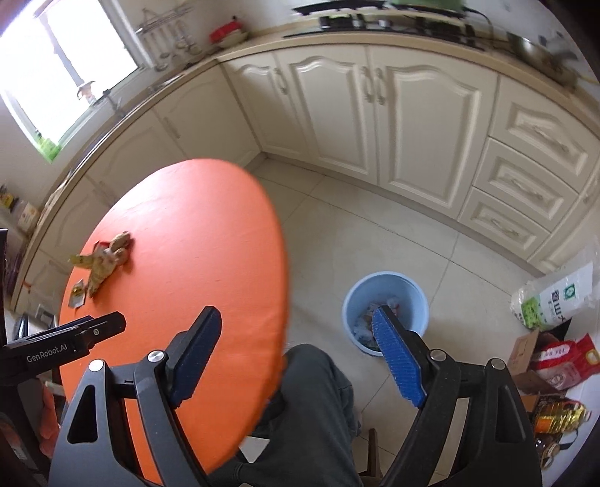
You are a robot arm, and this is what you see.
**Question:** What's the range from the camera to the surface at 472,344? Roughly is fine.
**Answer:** 25 inches.

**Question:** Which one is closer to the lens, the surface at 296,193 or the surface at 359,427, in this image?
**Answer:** The surface at 359,427.

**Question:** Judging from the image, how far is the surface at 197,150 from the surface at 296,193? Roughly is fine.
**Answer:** 23 inches.

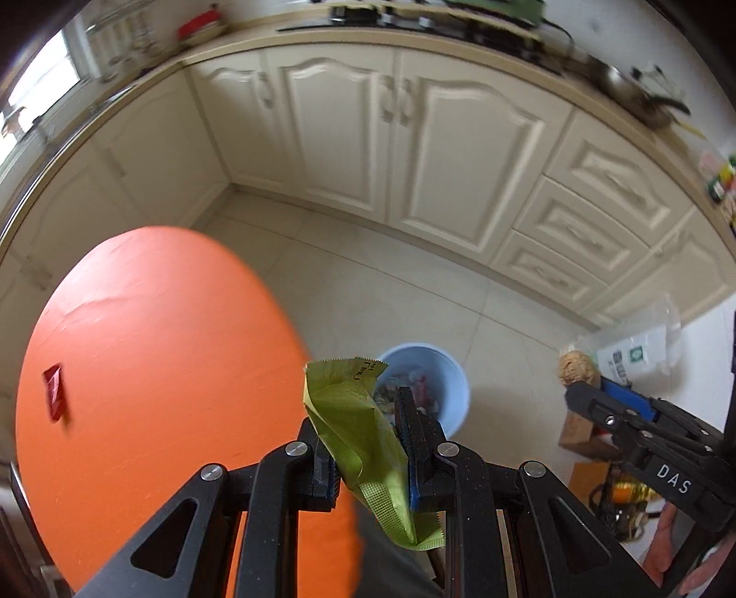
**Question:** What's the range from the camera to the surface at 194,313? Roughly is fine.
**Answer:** 9 inches.

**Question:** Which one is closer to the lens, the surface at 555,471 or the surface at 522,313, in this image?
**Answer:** The surface at 555,471.

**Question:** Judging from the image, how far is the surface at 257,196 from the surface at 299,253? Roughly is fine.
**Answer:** 18 inches.

